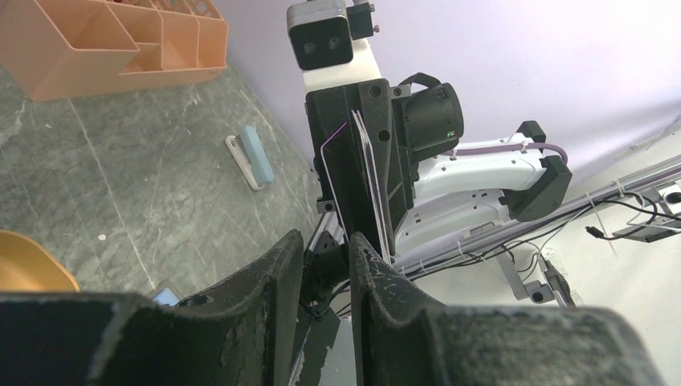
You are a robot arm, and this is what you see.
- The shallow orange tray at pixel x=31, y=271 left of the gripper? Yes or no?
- Yes
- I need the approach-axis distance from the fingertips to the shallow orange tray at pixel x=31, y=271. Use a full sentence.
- Along the gripper's pointing direction, the shallow orange tray at pixel x=31, y=271 lies ahead of the fingertips by 4.5 cm.
